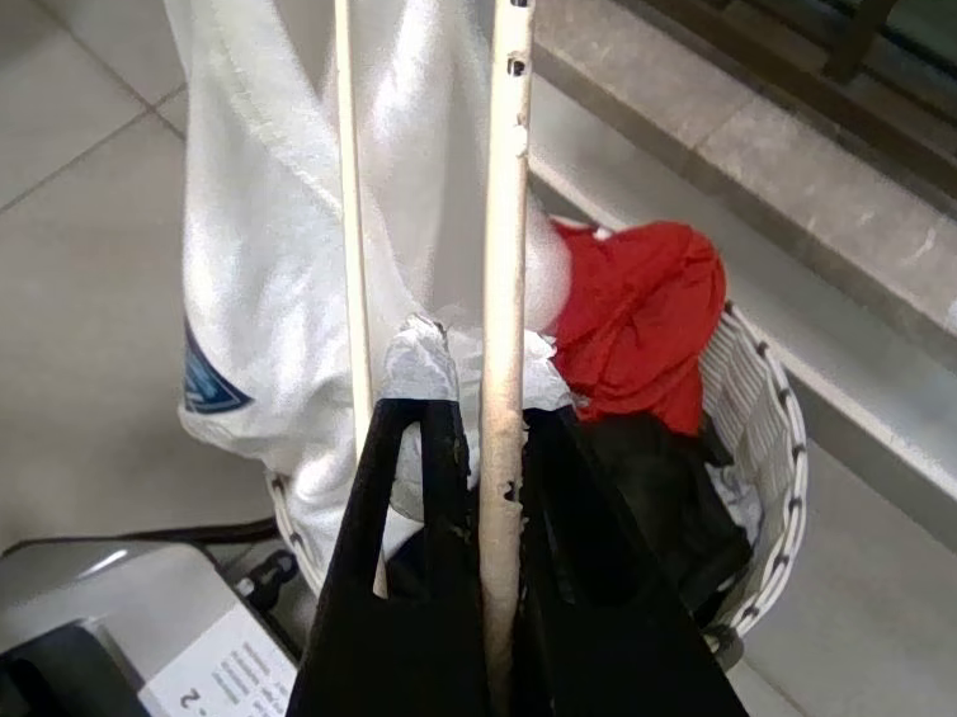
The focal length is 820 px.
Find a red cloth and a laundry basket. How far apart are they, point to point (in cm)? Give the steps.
Red cloth: at (639, 321), depth ≈ 57.3 cm
Laundry basket: at (752, 404), depth ≈ 60.9 cm
Offset in the image plane ≈ 11.2 cm
Depth offset = 60.9 − 57.3 = 3.6 cm
Straight-line distance = √(offset in the image plane² + depth offset²) = √(11.2² + 3.6²) = 11.8 cm
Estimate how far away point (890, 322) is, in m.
0.691
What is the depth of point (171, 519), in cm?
97.1
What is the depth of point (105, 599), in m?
0.643
